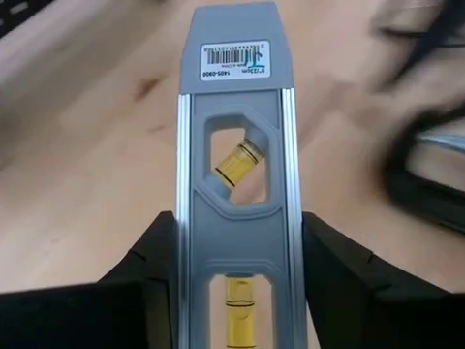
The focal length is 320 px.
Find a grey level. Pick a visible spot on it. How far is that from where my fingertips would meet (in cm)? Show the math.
Where the fingertips would meet: pixel (252, 232), depth ≈ 11.0 cm
Grey level: pixel (241, 238), depth ≈ 9.5 cm
Forward = object depth − fingertip depth = 9.5 − 11.0 = -1.5 cm
Right of the fingertips ≈ -0.5 cm
Down from the fingertips ≈ -0.1 cm
Total distance = √(forward² + right² + down²) = √((-1.5)² + (-0.5)² + (-0.1)²) = 1.6 cm
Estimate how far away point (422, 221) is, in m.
0.225
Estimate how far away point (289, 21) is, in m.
0.296
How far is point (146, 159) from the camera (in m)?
0.246
